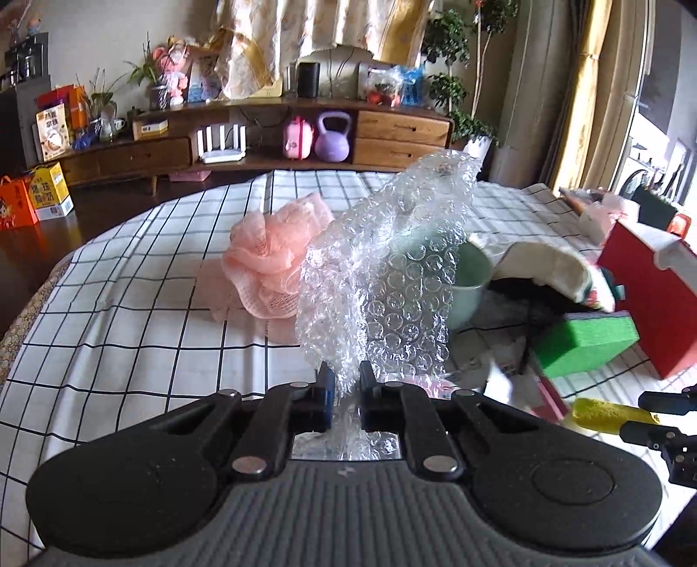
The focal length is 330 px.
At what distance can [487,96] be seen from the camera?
1.61m

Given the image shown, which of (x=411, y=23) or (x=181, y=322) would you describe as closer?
(x=181, y=322)

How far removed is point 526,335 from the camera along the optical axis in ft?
0.79

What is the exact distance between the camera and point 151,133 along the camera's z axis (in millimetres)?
1376

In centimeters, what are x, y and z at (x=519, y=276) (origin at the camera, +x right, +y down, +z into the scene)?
(13.9, -1.1, 23.4)

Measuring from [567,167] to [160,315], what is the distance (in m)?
1.98

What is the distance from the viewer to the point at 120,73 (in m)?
1.30

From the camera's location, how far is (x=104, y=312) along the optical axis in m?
0.27

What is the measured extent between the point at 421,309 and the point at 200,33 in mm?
1995

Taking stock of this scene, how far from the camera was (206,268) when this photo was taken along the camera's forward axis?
33.4cm

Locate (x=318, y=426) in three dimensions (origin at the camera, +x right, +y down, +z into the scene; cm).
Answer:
(-0.8, 4.1, 9.3)

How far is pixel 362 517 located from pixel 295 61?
193.8 centimetres

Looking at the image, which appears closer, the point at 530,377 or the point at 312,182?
the point at 530,377

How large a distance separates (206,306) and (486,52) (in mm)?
2050

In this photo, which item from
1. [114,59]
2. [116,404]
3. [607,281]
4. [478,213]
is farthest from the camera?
[114,59]

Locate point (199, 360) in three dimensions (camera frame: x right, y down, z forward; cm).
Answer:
(-11.9, 5.7, 24.4)

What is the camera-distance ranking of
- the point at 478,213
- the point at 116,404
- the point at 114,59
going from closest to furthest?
the point at 116,404 → the point at 478,213 → the point at 114,59

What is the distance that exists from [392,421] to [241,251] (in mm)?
177

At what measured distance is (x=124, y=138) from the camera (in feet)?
4.47

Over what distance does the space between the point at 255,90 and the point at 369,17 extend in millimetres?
747

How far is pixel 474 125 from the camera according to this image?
1.58 m

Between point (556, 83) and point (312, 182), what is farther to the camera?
point (556, 83)

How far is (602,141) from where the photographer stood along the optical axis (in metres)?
1.29
